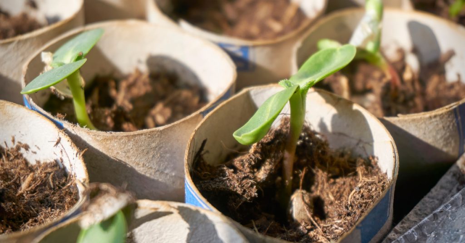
(1) I need the length of the rolled cardboard rim at (133, 23). Measure in cm. Leave out the unit.
Solution: 4.7
(2) Need depth of the green stem at (293, 137) from the camera. Measure in cm. Leave out the unit.
Solution: 13.7
(3) Find the distance between the small sprout at (295, 103) and the camera. Measure in cm. Leave out the unit.
Solution: 13.1
